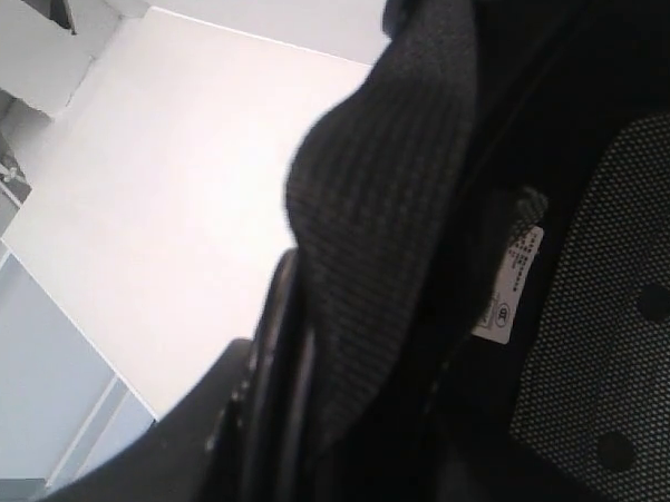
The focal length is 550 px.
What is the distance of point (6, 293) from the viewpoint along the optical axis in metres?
2.003

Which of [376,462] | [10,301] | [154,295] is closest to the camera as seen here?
[376,462]

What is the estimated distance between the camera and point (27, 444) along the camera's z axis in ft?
7.398

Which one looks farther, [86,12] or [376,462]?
[86,12]

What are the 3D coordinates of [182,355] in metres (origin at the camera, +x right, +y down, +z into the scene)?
(-0.335, 0.229, 1.214)

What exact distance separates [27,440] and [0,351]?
0.436 meters

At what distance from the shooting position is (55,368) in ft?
7.305

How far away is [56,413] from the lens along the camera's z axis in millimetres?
2296

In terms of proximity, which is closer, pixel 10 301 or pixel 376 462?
pixel 376 462

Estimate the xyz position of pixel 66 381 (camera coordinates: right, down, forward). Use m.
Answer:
(-1.101, 0.533, 2.278)

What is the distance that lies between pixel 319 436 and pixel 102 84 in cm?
216.5

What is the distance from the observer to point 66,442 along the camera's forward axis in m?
2.376

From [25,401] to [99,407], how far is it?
0.314 metres

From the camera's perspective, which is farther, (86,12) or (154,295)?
(86,12)

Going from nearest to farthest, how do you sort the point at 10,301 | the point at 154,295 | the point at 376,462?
the point at 376,462
the point at 154,295
the point at 10,301

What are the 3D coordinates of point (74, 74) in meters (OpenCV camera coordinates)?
(-1.052, -0.716, 2.198)

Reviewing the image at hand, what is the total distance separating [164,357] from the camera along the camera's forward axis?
1248 mm

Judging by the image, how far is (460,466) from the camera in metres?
0.070

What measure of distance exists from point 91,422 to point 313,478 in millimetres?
2663

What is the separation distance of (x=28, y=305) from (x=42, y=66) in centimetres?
92.6

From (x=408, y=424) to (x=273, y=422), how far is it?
20 mm

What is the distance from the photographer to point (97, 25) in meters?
2.189

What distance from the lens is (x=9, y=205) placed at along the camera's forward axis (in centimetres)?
200.1
